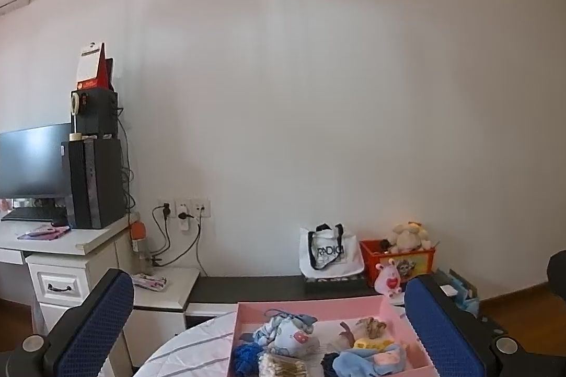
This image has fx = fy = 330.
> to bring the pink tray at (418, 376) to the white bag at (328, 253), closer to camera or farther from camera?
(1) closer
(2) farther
2
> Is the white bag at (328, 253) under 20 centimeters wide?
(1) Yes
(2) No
2
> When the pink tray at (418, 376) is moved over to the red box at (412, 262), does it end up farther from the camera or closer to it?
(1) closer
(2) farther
2
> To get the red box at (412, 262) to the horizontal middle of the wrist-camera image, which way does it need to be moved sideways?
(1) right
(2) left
2
